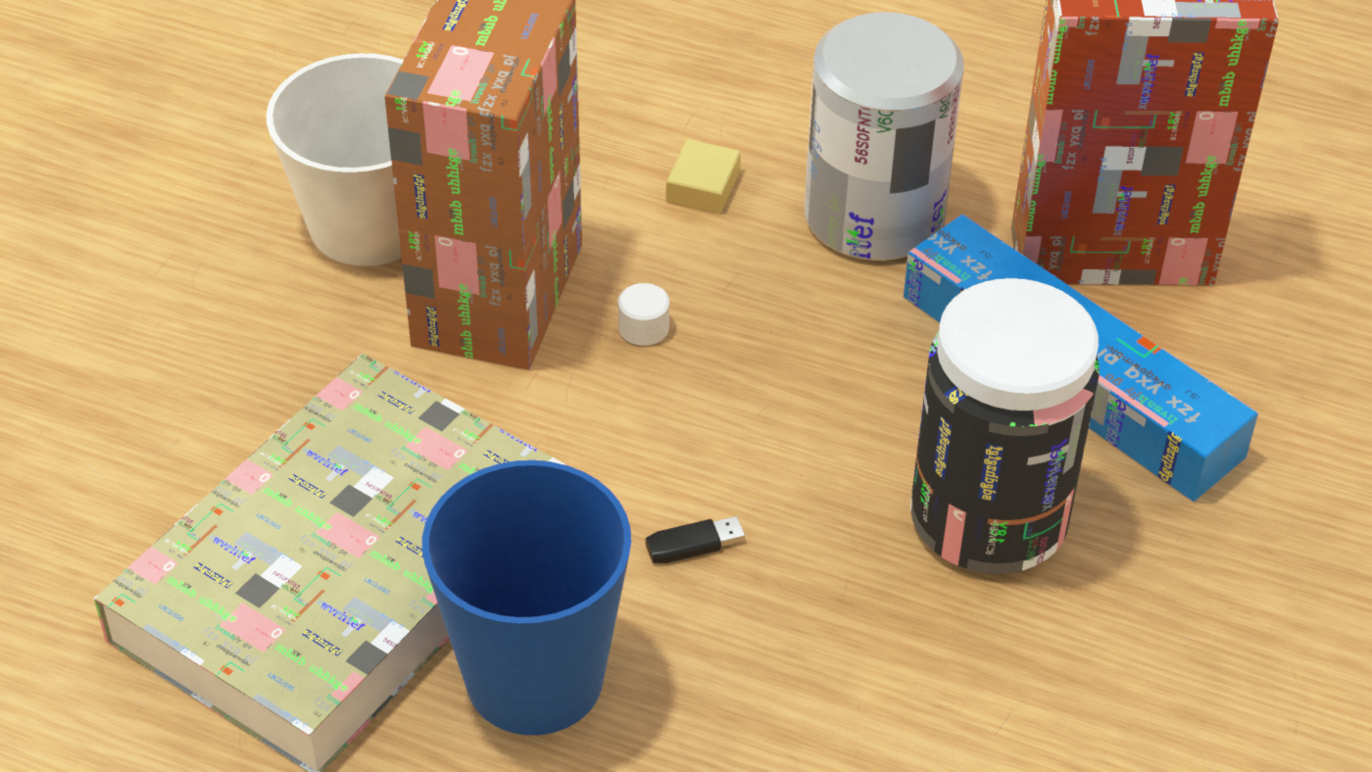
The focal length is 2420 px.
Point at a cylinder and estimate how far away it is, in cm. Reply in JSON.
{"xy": [643, 313], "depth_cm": 119.4}
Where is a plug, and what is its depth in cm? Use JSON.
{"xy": [693, 540], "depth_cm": 111.4}
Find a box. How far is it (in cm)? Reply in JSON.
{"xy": [487, 174], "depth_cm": 110.4}
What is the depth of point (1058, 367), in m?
1.03
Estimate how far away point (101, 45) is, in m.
1.36
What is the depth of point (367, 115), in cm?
125.7
